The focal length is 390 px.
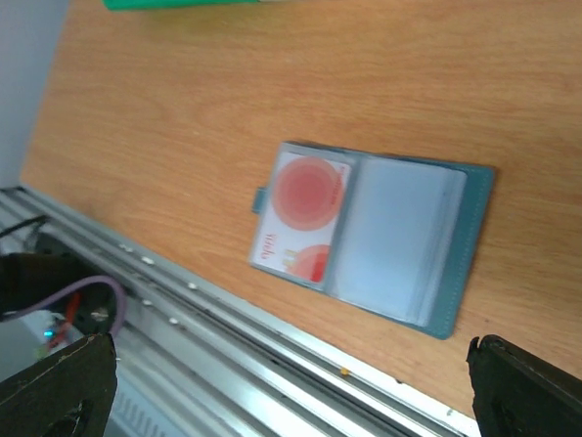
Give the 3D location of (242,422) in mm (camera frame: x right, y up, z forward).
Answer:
(-38, -159, 295)

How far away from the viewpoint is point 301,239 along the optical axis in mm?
275

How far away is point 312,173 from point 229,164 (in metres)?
0.095

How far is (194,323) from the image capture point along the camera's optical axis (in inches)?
13.36

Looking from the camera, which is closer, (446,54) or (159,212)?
(446,54)

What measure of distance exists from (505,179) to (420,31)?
118mm

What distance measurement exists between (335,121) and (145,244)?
231 mm

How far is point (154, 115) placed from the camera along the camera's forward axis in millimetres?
411

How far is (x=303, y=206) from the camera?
0.277 meters

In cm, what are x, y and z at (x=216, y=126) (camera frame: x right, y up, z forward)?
(-6.9, 8.5, 35.7)

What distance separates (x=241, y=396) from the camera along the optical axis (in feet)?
0.984

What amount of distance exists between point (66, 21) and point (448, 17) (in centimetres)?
56.0

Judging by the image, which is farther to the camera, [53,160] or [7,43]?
[7,43]

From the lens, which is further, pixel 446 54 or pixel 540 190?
pixel 446 54

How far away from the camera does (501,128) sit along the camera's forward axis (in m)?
0.226

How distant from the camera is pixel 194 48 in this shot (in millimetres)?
391

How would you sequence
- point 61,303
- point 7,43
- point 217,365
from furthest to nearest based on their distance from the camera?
point 7,43 → point 61,303 → point 217,365

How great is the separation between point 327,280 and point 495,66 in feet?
0.556

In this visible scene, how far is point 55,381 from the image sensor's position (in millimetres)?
71

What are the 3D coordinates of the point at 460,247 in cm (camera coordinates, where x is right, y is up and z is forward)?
(9.7, -1.7, 22.1)

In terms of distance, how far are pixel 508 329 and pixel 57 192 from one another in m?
0.531

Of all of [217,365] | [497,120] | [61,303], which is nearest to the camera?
[497,120]

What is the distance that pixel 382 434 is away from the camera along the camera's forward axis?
24.2cm
